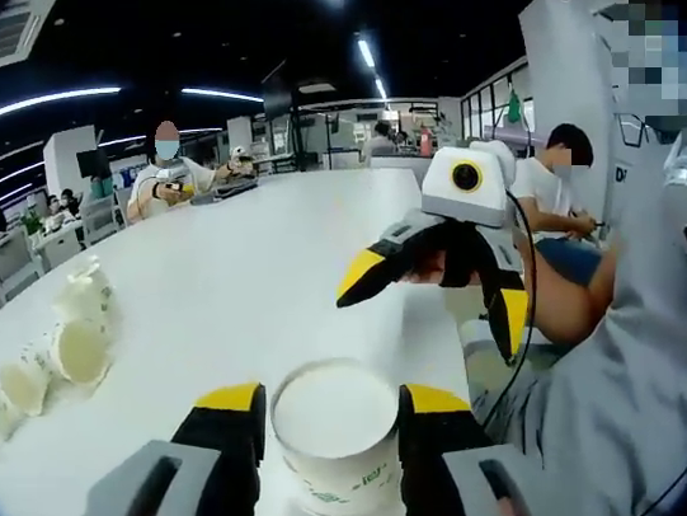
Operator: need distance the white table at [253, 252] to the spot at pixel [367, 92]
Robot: Roughly 592.4cm in a straight line.
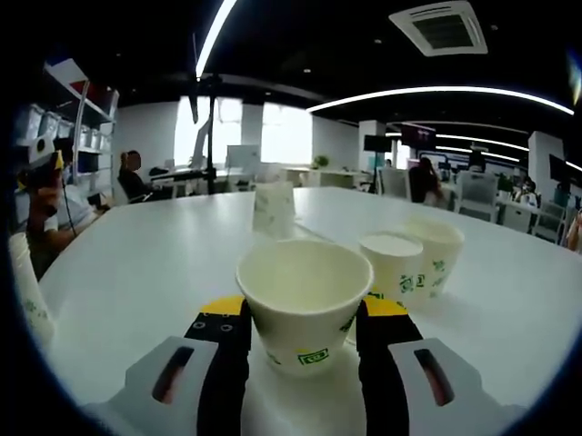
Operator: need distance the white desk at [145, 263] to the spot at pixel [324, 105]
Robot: Roughly 549.4cm in a straight line.
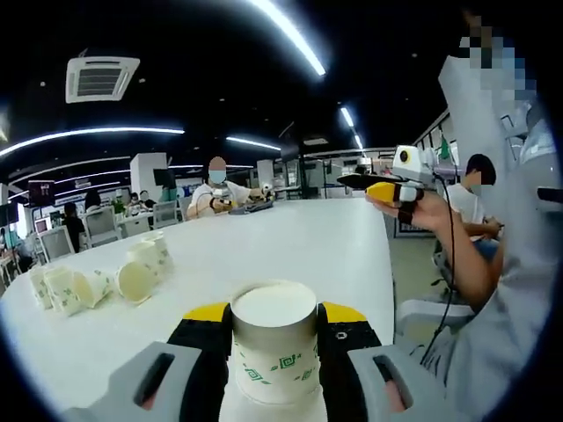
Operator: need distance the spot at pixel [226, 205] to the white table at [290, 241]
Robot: Roughly 95.8cm in a straight line.
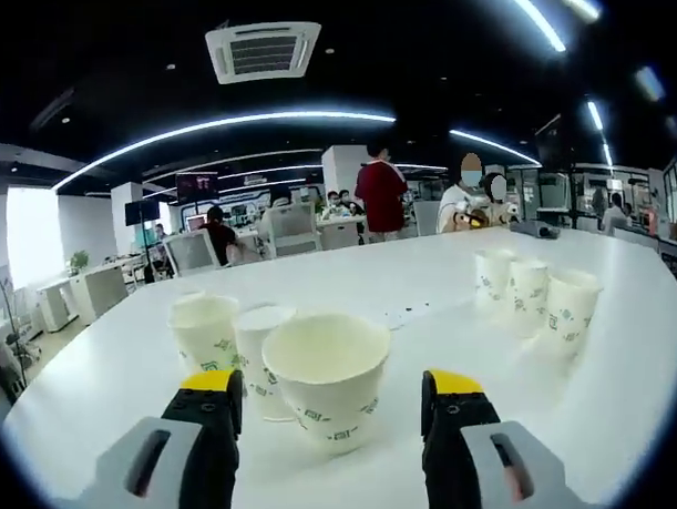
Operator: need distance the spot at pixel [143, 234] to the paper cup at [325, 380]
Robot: Roughly 405.4cm in a straight line.
